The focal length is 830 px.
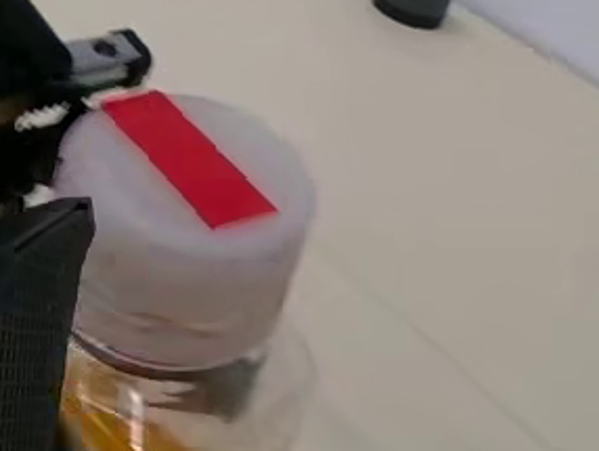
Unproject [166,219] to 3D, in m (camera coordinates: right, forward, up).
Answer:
(-0.021, 0.131, 0.001)

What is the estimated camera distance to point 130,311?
133 mm

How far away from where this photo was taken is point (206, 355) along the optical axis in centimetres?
13.9

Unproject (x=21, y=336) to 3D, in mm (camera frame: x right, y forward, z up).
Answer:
(-26, 79, -11)

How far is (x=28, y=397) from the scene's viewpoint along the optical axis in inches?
3.17

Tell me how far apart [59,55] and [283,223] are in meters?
0.064

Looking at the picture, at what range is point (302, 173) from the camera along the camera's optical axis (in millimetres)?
149

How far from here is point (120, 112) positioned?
155mm

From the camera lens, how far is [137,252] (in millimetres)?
128

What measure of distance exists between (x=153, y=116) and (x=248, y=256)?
0.041 meters

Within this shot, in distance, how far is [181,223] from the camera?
0.130 meters

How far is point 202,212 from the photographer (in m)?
0.134

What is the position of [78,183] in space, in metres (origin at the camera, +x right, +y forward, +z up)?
(-0.038, 0.139, 0.007)

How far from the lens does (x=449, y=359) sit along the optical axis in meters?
0.364
